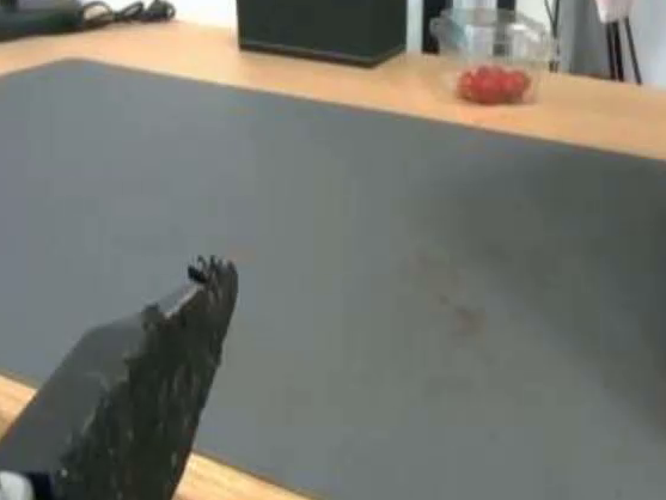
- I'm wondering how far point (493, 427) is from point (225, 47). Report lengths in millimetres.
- I get 708 millimetres.
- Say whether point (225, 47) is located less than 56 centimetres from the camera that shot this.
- no
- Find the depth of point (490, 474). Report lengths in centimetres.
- Approximately 22.2 centimetres.
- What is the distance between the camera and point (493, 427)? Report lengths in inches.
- That's 9.5 inches.
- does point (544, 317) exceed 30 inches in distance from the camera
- no
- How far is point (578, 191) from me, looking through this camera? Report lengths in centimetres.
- Somewhere near 43.0 centimetres.
